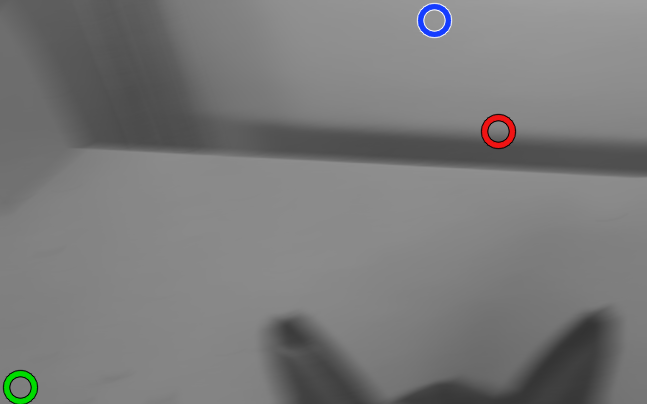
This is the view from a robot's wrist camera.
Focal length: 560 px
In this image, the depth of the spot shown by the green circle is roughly 7 inches.
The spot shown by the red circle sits 13 inches from the camera.
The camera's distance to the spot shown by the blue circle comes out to 12 inches.
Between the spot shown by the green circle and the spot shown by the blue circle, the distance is 10 inches.
